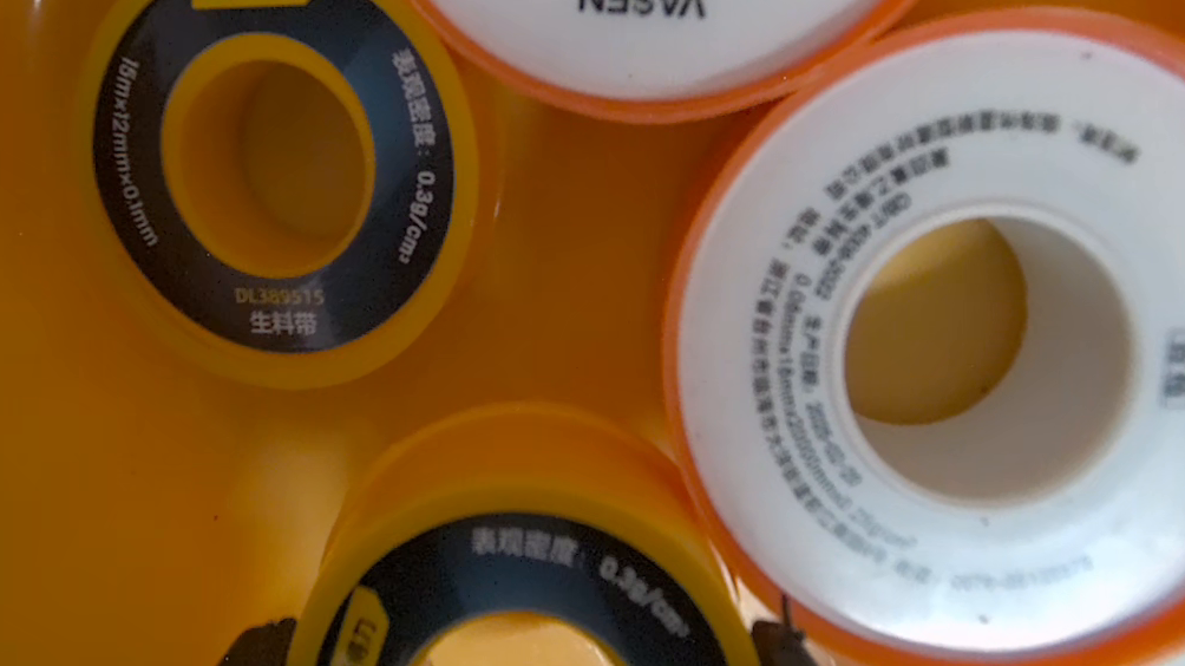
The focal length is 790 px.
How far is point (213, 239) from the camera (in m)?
0.10
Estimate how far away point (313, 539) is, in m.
0.12
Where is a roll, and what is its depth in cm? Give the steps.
Position in the image: (1009, 547)
Edges: (878, 45), (1161, 652)
Span in the image = sqrt((1161 - 878)**2 + (652 - 45)**2) = 670 px
True span ~ 6.9 cm
Depth = focal length * true span / span in the image = 790 * 6.9 / 670 = 8.1 cm
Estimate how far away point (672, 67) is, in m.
0.09
